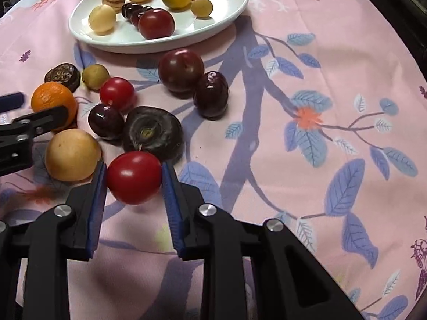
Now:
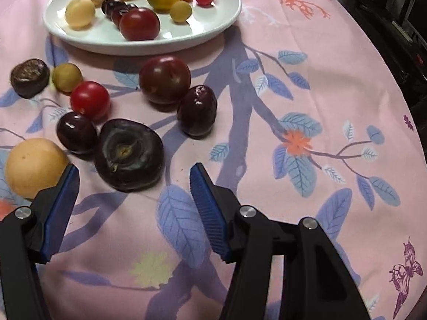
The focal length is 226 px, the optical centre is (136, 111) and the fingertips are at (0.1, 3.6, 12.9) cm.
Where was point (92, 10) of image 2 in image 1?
[113, 16]
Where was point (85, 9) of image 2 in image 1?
[107, 15]
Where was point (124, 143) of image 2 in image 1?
[147, 126]
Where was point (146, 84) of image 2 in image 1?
[164, 76]
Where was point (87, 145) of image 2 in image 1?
[115, 131]
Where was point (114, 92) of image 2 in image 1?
[138, 86]
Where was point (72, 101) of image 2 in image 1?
[101, 96]
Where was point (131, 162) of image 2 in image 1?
[153, 141]
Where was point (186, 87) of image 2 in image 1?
[199, 75]
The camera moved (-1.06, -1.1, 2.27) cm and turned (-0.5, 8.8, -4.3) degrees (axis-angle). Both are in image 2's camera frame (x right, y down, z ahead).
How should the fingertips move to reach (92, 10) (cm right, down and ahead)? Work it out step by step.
In image 1: (113, 16)
Lens distortion: too large to triangulate
Estimated depth ≈ 25.1 cm
Right of the camera ≈ -5.2 cm
Down from the camera ≈ -12.1 cm
Offset = (right, down, depth) - fingertips = (-5.2, -12.1, 25.1) - (0.1, 3.6, 12.9) = (-5.3, -15.7, 12.2) cm
Between the fingers? no
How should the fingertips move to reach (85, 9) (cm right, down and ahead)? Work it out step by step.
In image 1: (107, 15)
Lens distortion: too large to triangulate
Estimated depth ≈ 24.4 cm
Right of the camera ≈ -5.9 cm
Down from the camera ≈ -12.0 cm
Offset = (right, down, depth) - fingertips = (-5.9, -12.0, 24.4) - (0.1, 3.6, 12.9) = (-6.0, -15.6, 11.5) cm
Between the fingers? no
